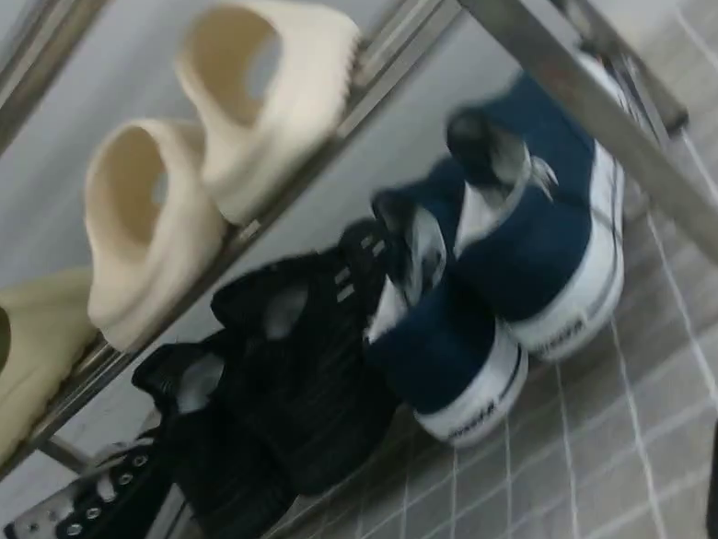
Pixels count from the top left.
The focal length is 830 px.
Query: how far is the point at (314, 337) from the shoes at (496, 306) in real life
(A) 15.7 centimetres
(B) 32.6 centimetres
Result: A
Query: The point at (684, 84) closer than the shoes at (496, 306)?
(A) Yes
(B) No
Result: B
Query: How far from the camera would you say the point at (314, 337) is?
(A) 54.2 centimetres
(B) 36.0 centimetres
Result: A
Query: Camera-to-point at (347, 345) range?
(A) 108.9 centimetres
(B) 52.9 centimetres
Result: B
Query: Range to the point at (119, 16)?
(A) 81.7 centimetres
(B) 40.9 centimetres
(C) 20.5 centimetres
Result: A
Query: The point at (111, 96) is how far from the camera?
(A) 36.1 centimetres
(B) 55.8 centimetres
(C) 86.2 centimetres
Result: C
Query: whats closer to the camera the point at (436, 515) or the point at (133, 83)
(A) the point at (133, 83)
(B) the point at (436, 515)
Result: B
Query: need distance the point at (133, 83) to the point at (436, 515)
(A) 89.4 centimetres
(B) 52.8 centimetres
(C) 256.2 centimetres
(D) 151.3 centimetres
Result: B
